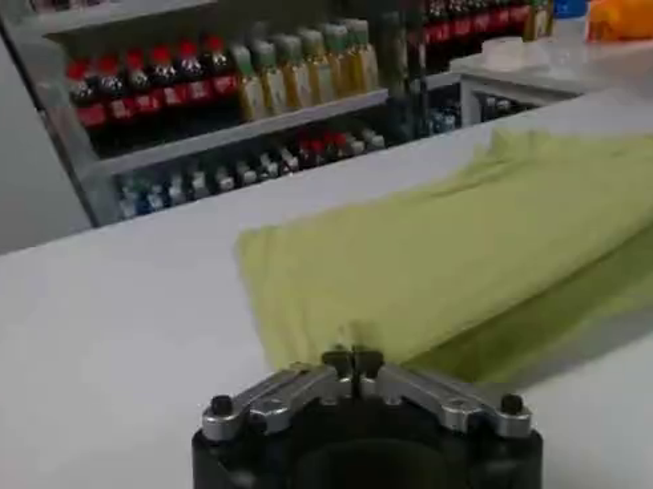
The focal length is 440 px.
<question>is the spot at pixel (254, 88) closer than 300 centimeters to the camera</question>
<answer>yep</answer>
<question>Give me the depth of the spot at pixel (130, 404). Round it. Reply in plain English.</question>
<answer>Seen from the camera, the spot at pixel (130, 404) lies at a depth of 30 centimeters.</answer>
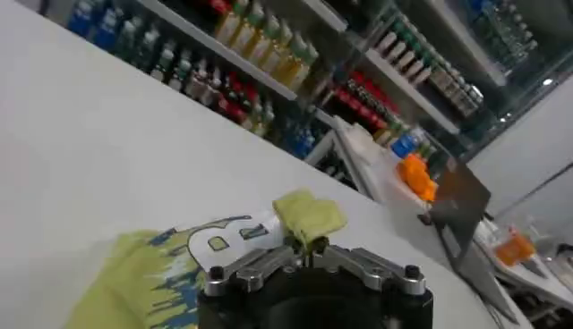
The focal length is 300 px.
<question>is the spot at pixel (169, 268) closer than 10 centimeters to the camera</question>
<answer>nope</answer>
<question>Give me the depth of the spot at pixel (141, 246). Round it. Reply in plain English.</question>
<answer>Seen from the camera, the spot at pixel (141, 246) lies at a depth of 28 centimeters.</answer>
